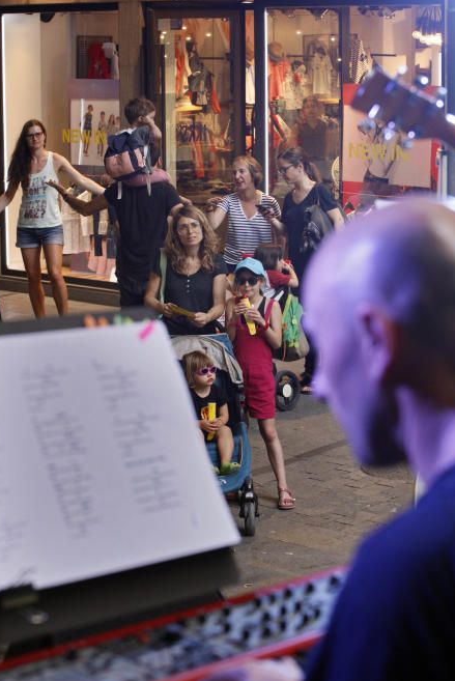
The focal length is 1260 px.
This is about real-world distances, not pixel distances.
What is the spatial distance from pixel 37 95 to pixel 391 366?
45.6 feet

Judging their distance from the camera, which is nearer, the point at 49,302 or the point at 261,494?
the point at 261,494

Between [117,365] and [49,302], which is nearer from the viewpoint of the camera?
[117,365]

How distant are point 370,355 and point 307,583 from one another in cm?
71

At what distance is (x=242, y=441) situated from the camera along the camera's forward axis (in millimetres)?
6283

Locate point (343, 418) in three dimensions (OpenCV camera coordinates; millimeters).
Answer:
(145, 97, 1572)

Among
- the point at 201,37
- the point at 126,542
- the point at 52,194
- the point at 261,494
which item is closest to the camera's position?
the point at 126,542

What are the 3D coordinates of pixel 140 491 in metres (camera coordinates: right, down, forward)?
(-0.15, 0.25, 2.10)

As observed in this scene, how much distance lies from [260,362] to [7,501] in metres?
4.83

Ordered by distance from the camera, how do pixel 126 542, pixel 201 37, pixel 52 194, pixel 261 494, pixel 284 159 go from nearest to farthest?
pixel 126 542 → pixel 261 494 → pixel 284 159 → pixel 52 194 → pixel 201 37

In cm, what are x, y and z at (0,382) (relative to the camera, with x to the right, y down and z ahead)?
(-38, 7, 210)

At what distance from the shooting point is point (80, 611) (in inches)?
80.5

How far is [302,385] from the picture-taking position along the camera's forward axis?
9.58 meters

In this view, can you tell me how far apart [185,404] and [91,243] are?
12.2 metres

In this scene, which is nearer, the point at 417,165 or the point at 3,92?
the point at 417,165

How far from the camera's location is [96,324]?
7.42 feet

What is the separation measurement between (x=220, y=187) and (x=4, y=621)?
1152 cm

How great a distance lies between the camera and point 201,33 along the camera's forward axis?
1320 cm

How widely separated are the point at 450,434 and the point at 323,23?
1182 centimetres

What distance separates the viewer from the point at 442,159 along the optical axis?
4762mm

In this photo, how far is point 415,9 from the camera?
41.1 feet

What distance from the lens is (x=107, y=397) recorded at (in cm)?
216

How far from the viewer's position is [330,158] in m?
12.7
